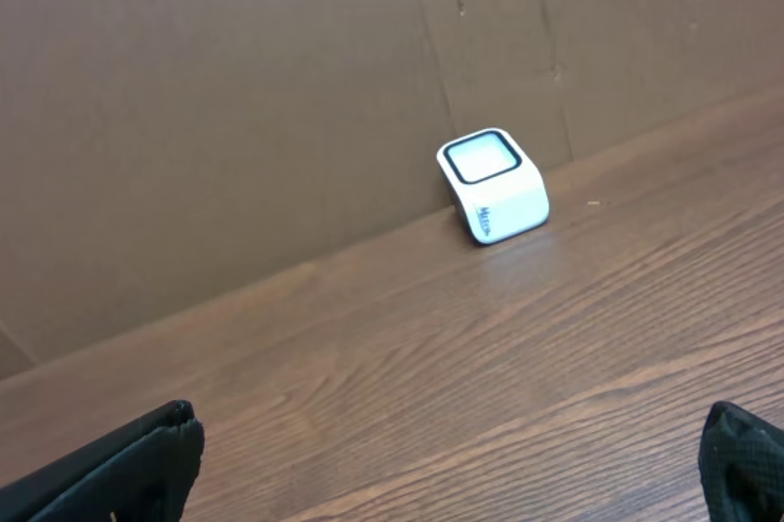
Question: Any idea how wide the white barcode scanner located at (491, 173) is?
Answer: 94 mm.

